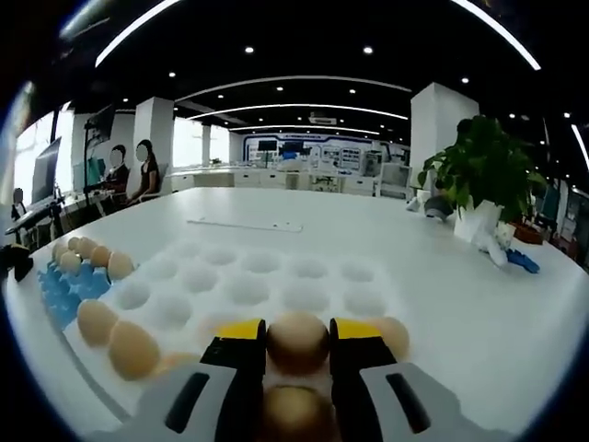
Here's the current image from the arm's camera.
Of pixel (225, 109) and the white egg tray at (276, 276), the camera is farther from pixel (225, 109).
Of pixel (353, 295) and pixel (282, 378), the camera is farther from pixel (353, 295).
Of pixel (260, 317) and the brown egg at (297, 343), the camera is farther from pixel (260, 317).
